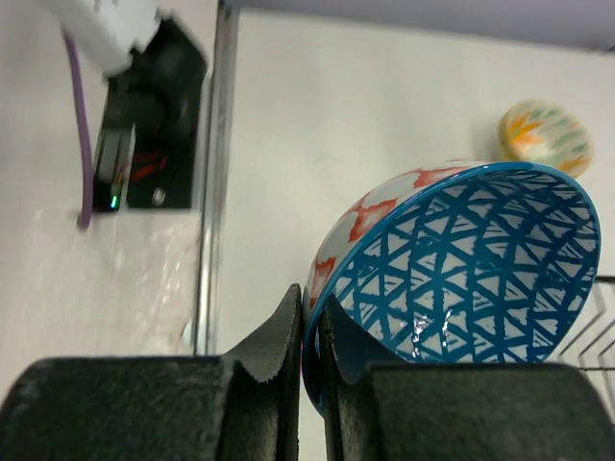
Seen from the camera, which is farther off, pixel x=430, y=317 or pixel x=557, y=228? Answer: pixel x=430, y=317
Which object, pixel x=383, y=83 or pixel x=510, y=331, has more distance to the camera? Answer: pixel x=383, y=83
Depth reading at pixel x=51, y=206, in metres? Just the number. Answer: 0.410
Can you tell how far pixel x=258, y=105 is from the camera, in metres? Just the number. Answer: 0.512
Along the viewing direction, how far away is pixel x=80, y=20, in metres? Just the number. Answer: 0.299
